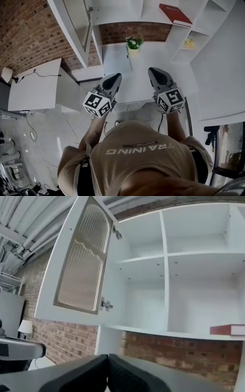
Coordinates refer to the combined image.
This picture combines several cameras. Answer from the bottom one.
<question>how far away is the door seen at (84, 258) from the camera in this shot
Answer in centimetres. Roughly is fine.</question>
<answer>41</answer>
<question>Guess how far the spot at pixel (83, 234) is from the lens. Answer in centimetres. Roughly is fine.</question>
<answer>40</answer>
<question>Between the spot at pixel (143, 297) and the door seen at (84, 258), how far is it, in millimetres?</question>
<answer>432</answer>
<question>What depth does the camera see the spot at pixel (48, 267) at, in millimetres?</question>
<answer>281</answer>
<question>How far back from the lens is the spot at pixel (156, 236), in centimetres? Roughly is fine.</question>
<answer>73</answer>
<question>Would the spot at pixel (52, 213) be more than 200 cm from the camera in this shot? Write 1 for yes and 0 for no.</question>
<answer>0</answer>
